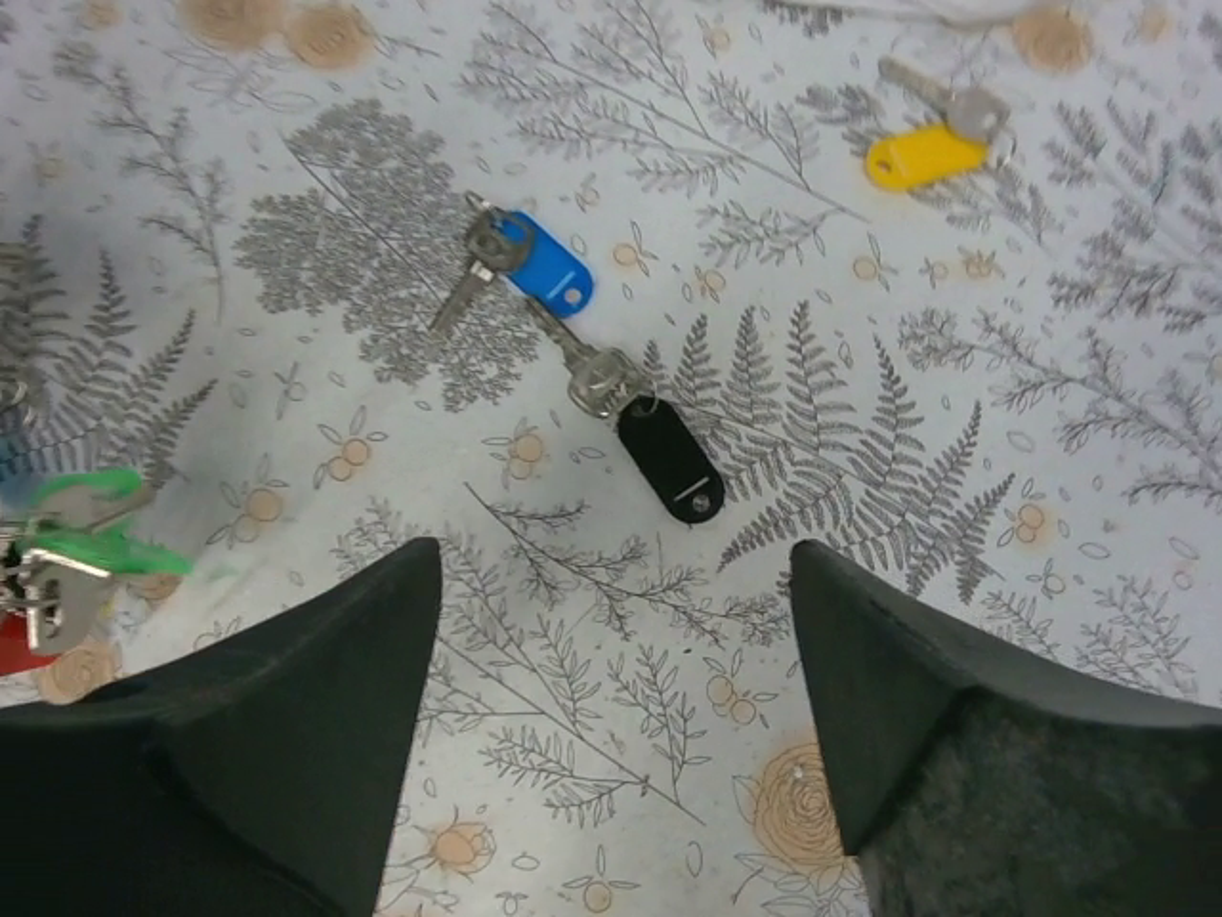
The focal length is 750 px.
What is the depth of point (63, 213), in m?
0.274
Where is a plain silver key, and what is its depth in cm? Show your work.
Pixel: (974, 113)
Endpoints: (880, 61), (1002, 129)
Size in the image = √((1002 − 880)² + (129 − 61)²) = 140 px
Actual size ≈ 5.3 cm
Distance = focal length × actual size ÷ size in the image = 750 × 5.3 ÷ 140 = 28.4 cm
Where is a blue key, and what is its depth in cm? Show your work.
Pixel: (554, 276)
Endpoints: (521, 291), (561, 244)
Size in the image = √((561 − 521)² + (291 − 244)²) = 62 px
Actual size ≈ 2.2 cm
Distance = focal length × actual size ÷ size in the image = 750 × 2.2 ÷ 62 = 26.6 cm
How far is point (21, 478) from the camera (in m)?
0.258
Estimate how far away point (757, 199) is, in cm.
27.6
